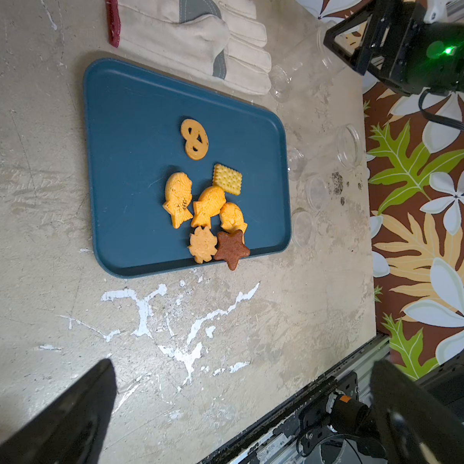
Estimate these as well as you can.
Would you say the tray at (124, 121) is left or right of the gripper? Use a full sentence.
To bring the tool in line with the tray at (124, 121), nudge it left.
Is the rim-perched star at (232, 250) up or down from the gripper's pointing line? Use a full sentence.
For pointing at the rim-perched star at (232, 250), the required vertical shift in the gripper's own frame is down.
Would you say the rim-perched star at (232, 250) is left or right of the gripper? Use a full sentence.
To bring the tool in line with the rim-perched star at (232, 250), nudge it left.
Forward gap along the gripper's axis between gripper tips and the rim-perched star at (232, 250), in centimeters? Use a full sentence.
Depth-wise, along the approach, the rim-perched star at (232, 250) lies in front of the fingers by 24.0 centimeters.
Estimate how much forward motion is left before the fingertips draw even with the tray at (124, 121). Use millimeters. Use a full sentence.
Along the tool axis, the tray at (124, 121) sits beyond the tool tip by 247 millimeters.
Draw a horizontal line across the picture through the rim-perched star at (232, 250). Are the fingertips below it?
Yes.
